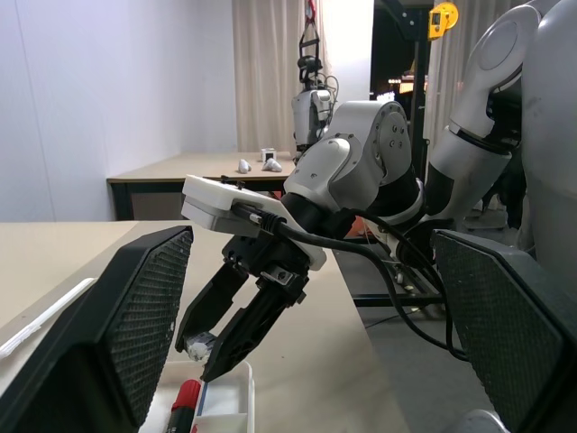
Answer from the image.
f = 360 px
Compute the depth of pixel [398, 411] in camera coordinates.
A. 0.135 meters B. 0.266 meters
B

depth of pixel [316, 179]
A. 0.270 meters B. 0.548 meters
A

How far back from the lens is pixel [32, 314]?
A. 0.673 meters B. 0.392 meters
B

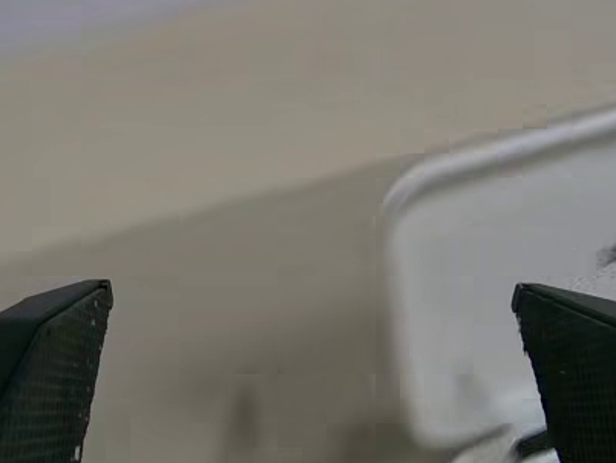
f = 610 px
Compute the depth of pixel [570, 402] in camera coordinates.
A. 0.010 meters B. 0.020 meters C. 0.042 meters D. 0.087 meters
D

depth of pixel [34, 327]
A. 0.072 meters B. 0.038 meters C. 0.139 meters
A

How far back from the lens is pixel [484, 460]?
A. 0.038 meters B. 0.191 meters C. 0.065 meters D. 0.111 meters
B

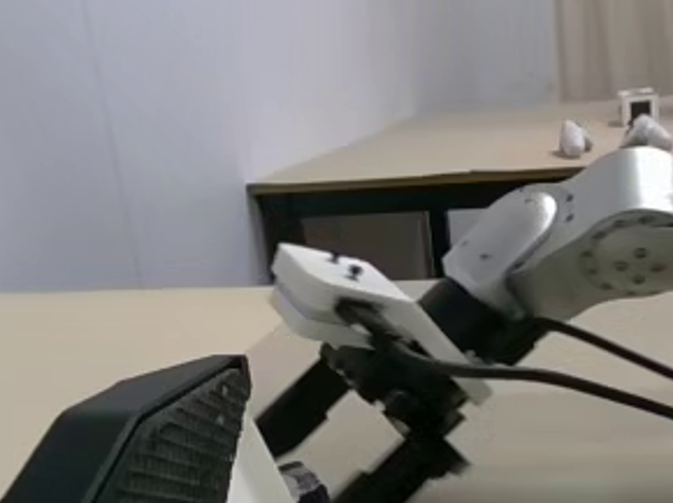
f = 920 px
Compute the depth of pixel [623, 258] in camera coordinates.
A. 0.644 meters B. 0.370 meters
B

depth of pixel [138, 390]
A. 0.153 meters B. 0.088 meters C. 0.050 meters D. 0.267 meters
B

How far back from the lens is pixel [179, 450]?
A. 0.019 meters B. 0.051 meters C. 0.031 meters D. 0.084 meters
D

